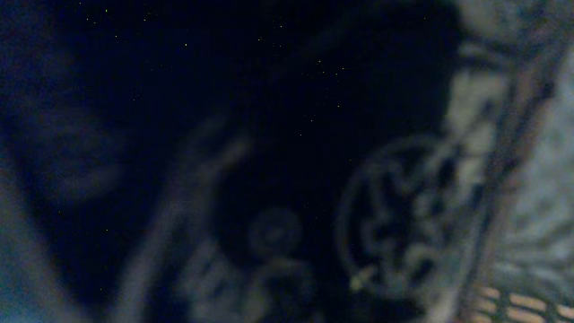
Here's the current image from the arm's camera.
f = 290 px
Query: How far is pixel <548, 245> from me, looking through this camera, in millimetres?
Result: 284 millimetres
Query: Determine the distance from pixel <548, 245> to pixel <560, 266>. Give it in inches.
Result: 0.8 inches
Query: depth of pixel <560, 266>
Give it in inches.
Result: 11.0 inches
